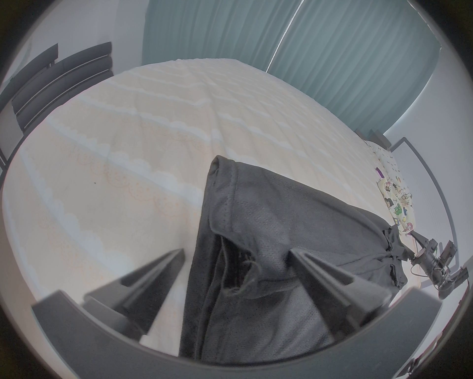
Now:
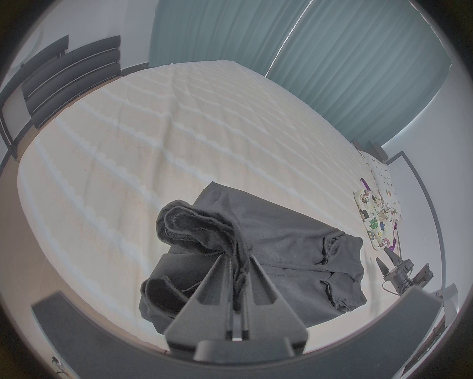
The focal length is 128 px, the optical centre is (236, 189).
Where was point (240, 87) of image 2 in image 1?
[257, 81]
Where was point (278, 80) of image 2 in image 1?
[279, 76]
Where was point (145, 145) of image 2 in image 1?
[192, 138]
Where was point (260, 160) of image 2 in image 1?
[315, 156]
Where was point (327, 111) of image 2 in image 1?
[329, 104]
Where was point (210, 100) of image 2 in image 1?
[240, 92]
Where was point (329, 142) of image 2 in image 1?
[344, 134]
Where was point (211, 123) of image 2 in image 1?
[257, 116]
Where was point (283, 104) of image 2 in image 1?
[297, 98]
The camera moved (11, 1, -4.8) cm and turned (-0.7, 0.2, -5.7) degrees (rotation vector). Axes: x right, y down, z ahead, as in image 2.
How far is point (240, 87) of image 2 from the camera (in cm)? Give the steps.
Match in image 1: (257, 81)
Lens distortion: too large to triangulate
Depth by eye ≈ 46.7 cm
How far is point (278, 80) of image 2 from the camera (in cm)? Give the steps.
Match in image 1: (279, 76)
Lens distortion: too large to triangulate
Depth by eye ≈ 105.6 cm
